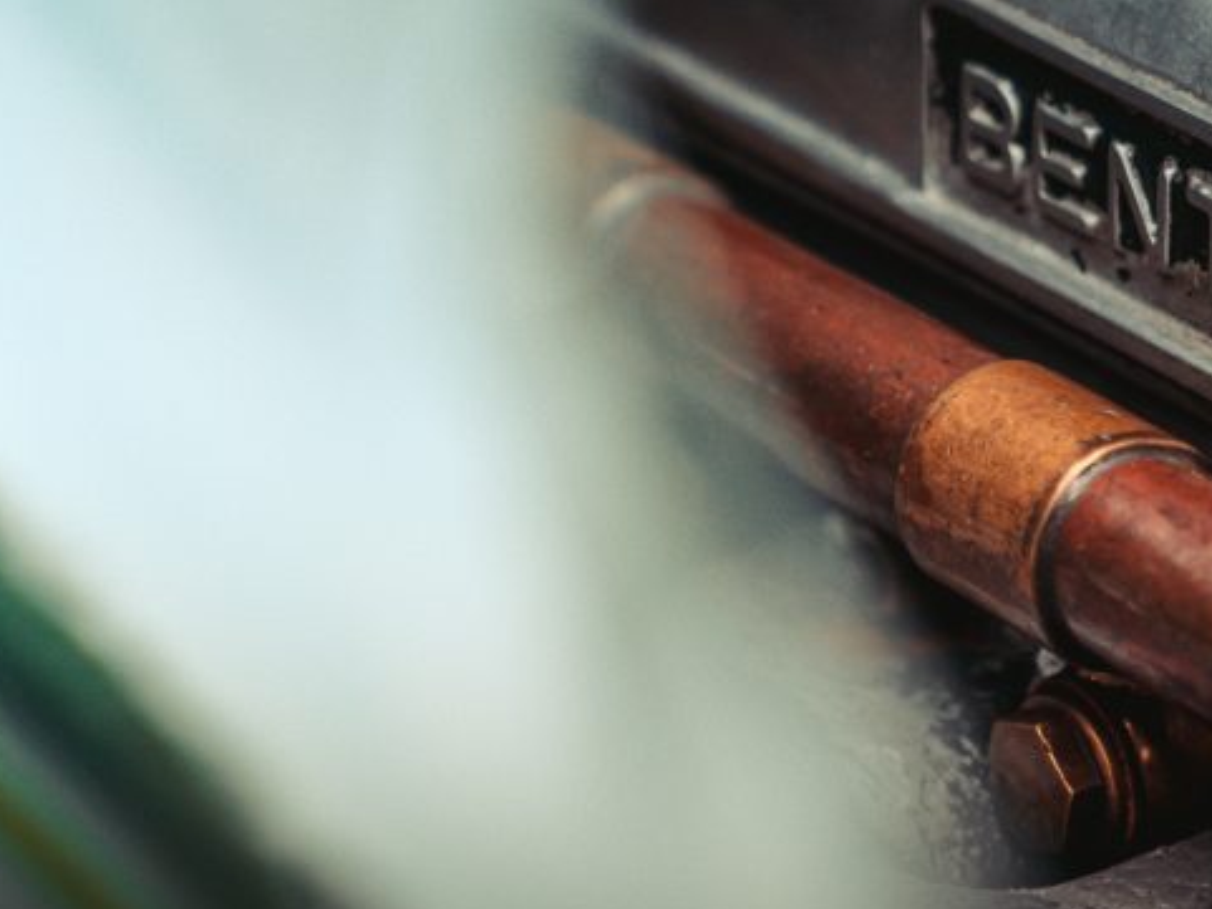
> Can you estimate how long the hex nut at column 1051, row 784 is?
0.025 m
